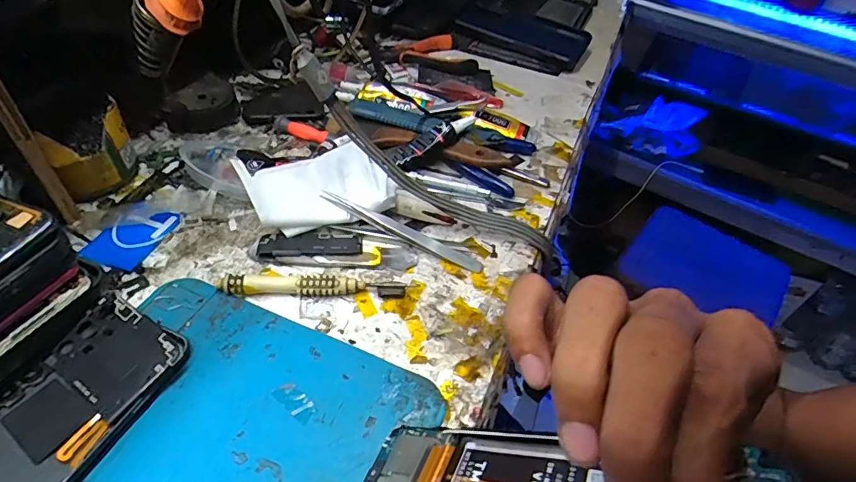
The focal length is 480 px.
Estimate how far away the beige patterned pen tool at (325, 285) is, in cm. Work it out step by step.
Edge pixels: (216, 284), (410, 286)
True size parallel to the image plane: about 12.8 cm
Size in the image = sqrt((410 - 216)^2 + (286 - 284)^2) = 194 px
Depth = focal length * true size / size in the image = 480 * 12.8 / 194 = 31.7 cm
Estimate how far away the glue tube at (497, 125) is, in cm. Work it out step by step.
Edge pixels: (472, 113), (530, 134)
True size parallel to the image plane: about 6.0 cm
Size in the image = sqrt((530 - 472)^2 + (134 - 113)^2) = 62 px
Depth = focal length * true size / size in the image = 480 * 6.0 / 62 = 46.5 cm
